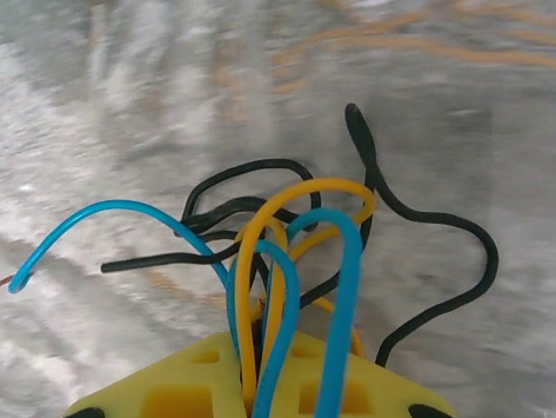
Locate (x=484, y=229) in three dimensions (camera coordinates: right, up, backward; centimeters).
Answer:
(3.8, -0.4, -8.7)

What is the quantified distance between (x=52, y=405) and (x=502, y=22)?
0.439ft

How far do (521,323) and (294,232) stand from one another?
4.5 centimetres

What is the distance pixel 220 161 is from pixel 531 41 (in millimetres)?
62

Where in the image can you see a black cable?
[436, 218]

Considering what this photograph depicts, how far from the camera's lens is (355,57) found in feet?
0.29

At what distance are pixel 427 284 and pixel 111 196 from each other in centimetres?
7.1

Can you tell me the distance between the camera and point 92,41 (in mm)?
102

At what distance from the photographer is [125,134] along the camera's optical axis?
10.3cm

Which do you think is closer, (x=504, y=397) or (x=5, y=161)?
(x=504, y=397)

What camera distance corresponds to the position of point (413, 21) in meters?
0.09

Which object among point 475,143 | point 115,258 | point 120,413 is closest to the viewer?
point 120,413

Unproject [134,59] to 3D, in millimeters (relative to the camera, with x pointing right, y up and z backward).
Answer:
(-32, 34, -100)

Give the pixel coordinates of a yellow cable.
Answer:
[307, 185]

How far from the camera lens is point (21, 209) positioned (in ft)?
0.37

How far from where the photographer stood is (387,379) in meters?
0.07

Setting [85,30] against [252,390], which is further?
[85,30]

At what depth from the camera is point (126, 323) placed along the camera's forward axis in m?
0.11

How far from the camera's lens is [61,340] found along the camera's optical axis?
114mm
